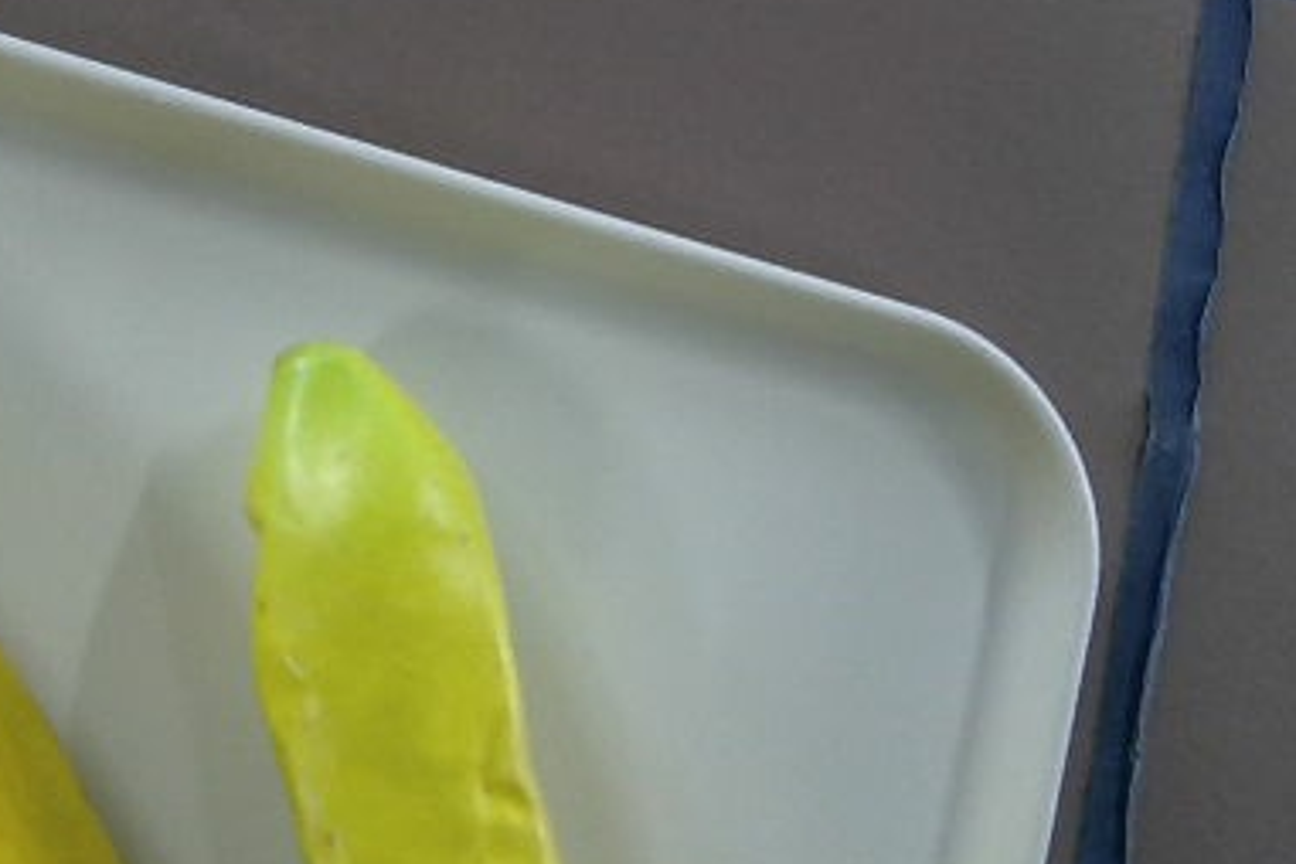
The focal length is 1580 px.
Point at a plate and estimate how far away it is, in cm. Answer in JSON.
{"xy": [797, 515], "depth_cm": 22.9}
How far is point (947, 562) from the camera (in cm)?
23.3
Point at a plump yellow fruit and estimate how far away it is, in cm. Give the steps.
Position in the image: (389, 685)
Opposite edges: (265, 717), (511, 663)
Span in the image = √((511 − 265)² + (717 − 663)²) = 252 px
Physical span ≈ 2.9 cm
Depth = focal length × physical span ÷ span in the image = 1580 × 2.9 ÷ 252 = 18.2 cm
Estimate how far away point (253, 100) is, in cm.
22.4
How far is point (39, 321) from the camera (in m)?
0.21
